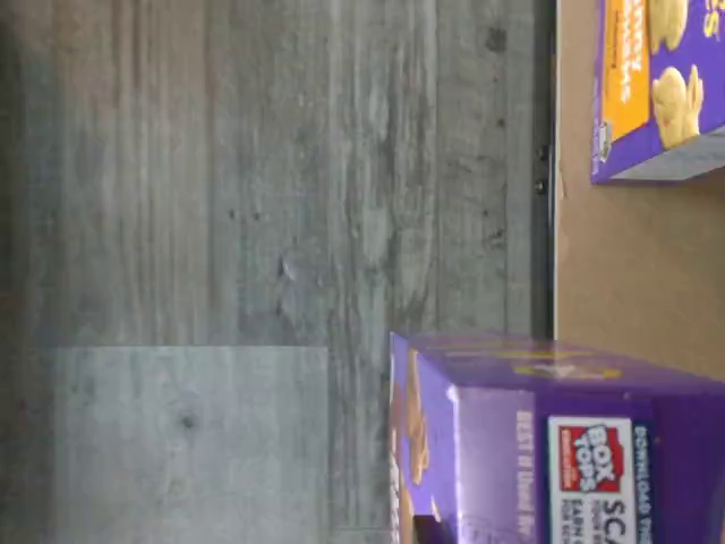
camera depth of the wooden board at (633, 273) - 40 cm.
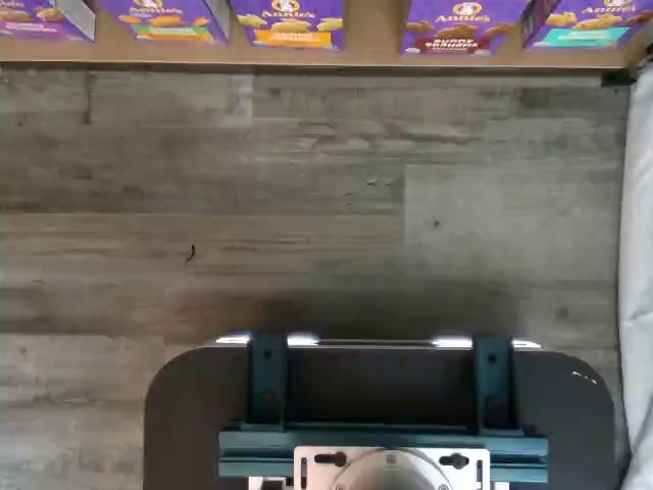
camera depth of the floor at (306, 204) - 100 cm.
